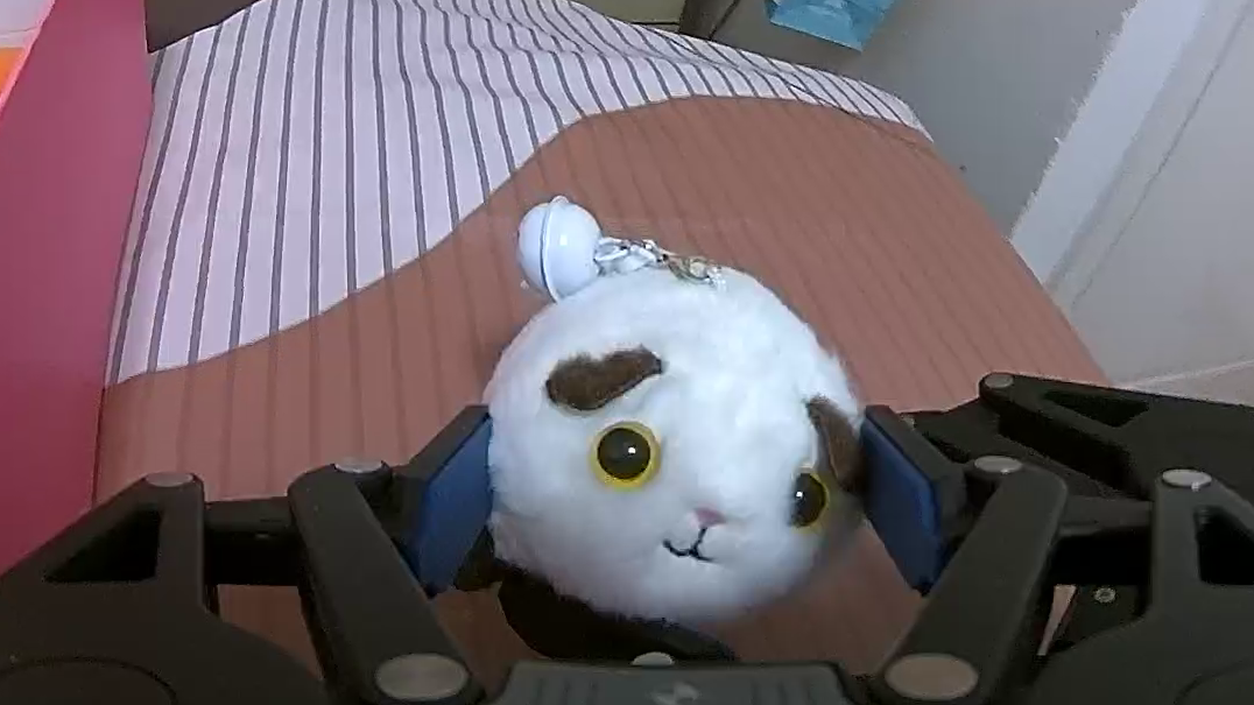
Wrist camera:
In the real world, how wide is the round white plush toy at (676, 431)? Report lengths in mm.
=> About 64 millimetres, judging by the image.
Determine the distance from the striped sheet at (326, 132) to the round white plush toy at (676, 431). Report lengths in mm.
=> Looks like 234 millimetres.
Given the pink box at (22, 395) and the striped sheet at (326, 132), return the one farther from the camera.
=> The striped sheet is the more distant one.
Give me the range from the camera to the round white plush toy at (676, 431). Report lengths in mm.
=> It's roughly 135 millimetres from the lens.
